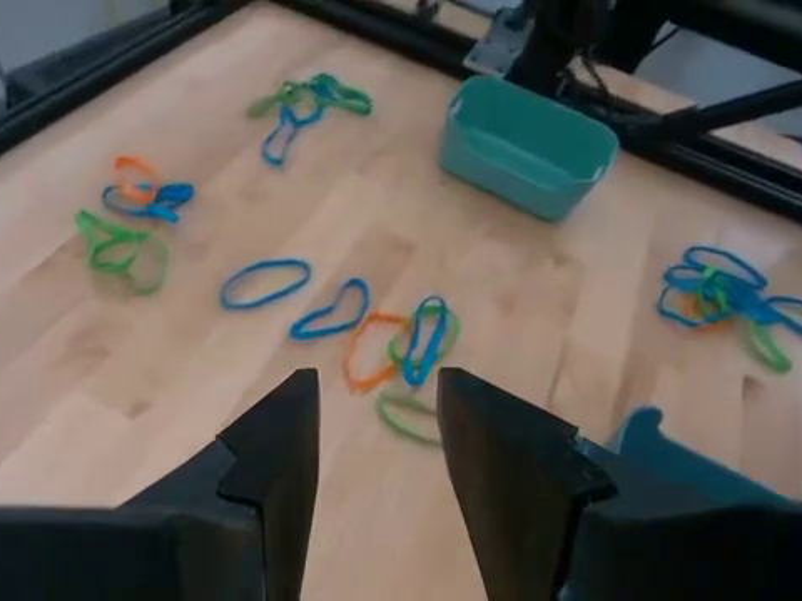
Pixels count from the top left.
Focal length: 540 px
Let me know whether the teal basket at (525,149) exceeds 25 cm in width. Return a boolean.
False
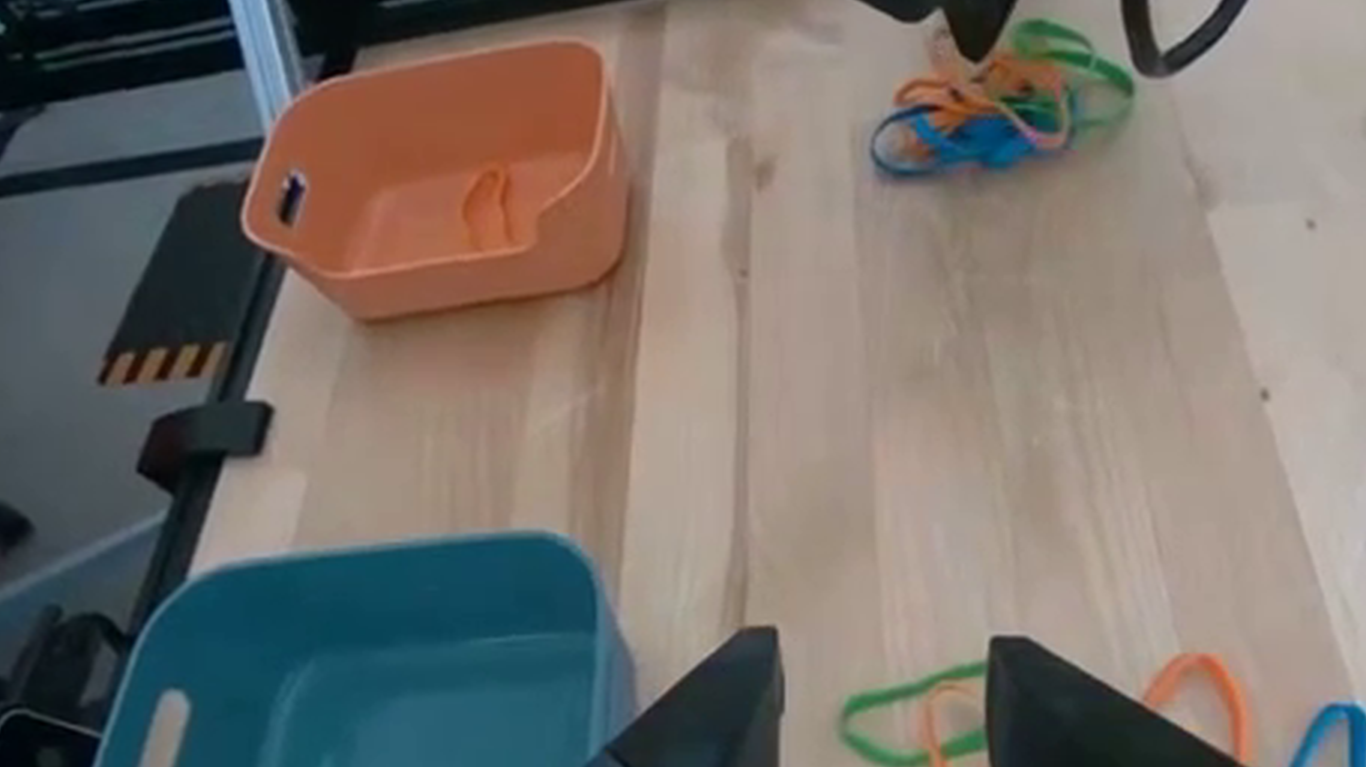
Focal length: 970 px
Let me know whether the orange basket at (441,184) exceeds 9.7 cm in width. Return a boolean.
True
